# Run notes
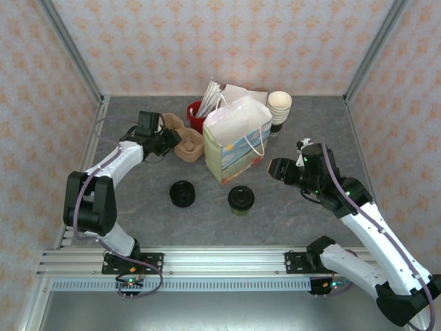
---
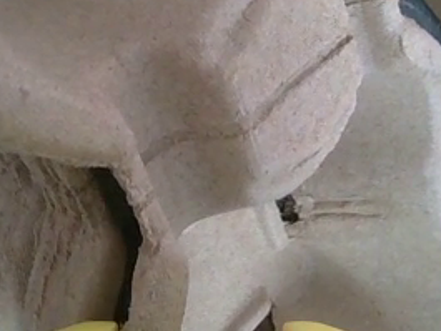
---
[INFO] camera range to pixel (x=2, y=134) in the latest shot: 2.9 inches
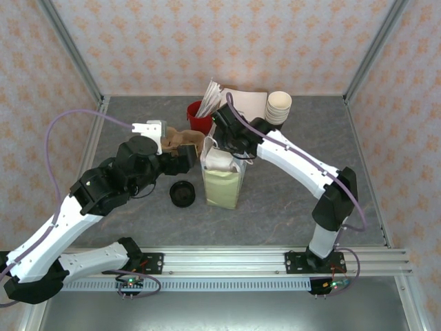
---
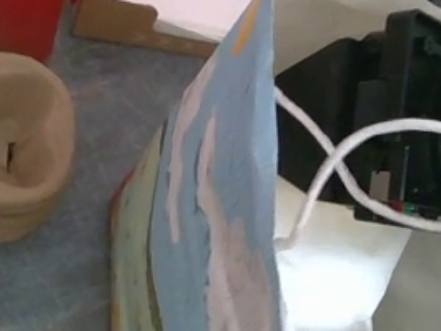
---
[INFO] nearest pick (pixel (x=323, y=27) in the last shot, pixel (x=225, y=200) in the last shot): Pixel (x=225, y=200) in the last shot
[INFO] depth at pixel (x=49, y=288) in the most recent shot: 17.3 inches
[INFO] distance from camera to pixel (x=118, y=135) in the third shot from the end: 3.2 inches
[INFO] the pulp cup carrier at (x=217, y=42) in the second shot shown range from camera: 3.4 inches
